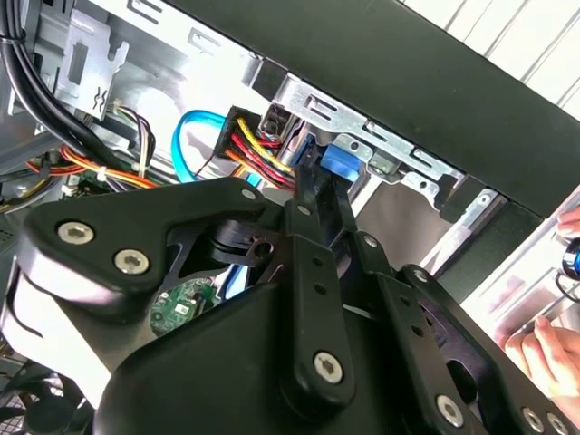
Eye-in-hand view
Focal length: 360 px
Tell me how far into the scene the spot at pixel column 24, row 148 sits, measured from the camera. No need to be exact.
23 cm.
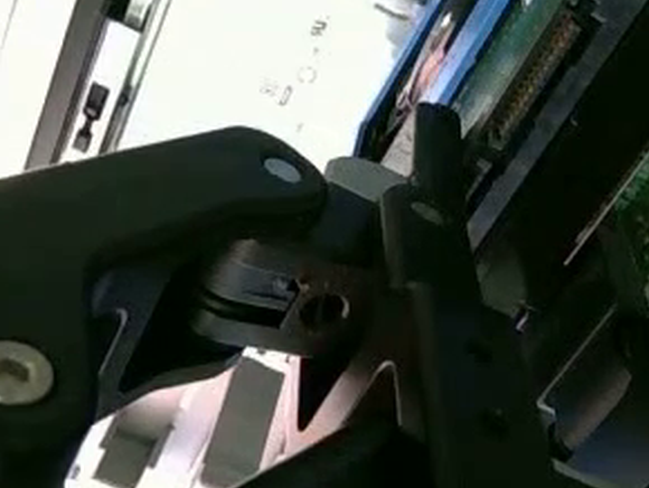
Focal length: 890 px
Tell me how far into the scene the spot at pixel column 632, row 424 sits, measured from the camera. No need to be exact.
11 cm.
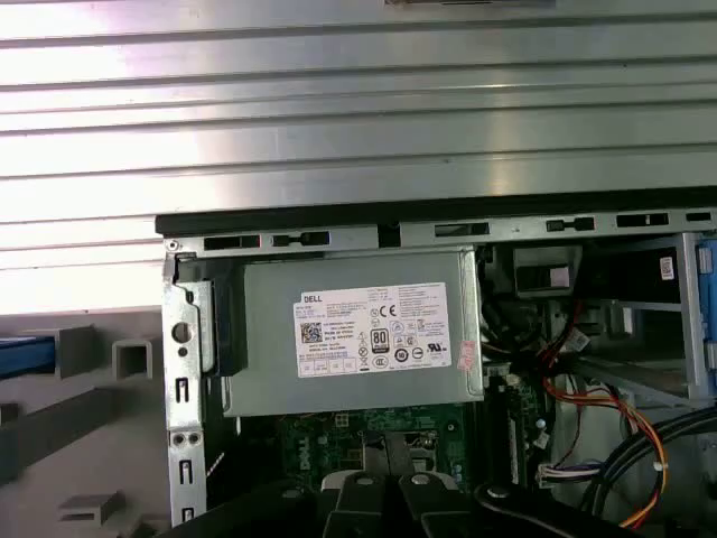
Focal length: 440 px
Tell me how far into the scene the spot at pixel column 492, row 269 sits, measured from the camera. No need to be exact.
38 cm.
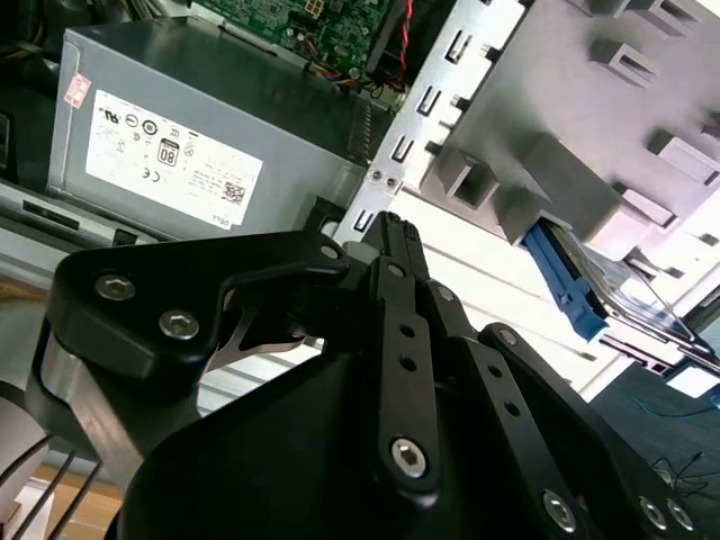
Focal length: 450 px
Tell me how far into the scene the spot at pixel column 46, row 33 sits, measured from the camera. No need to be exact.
31 cm.
